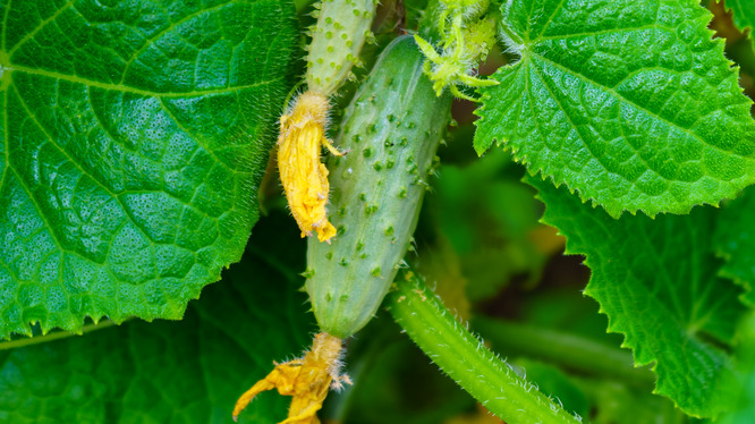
Between the cucumber @ x=375, y=188 and the green stem @ x=565, y=349, the one lying at greater depth is the green stem.
In this image, the depth of the green leaf @ x=658, y=293 is roughly 37.5 centimeters.
The camera sees the spot at pixel x=392, y=229 at a depth of 33.6 centimeters.
The range from the camera to the spot at pixel x=252, y=276 is 41.1 centimeters.
The direct distance between the cucumber @ x=375, y=188 and the green stem @ x=565, y=349 works out to 12.2 centimeters.
The spot at pixel x=232, y=184 has a depth from the camera of 34.2 centimeters.
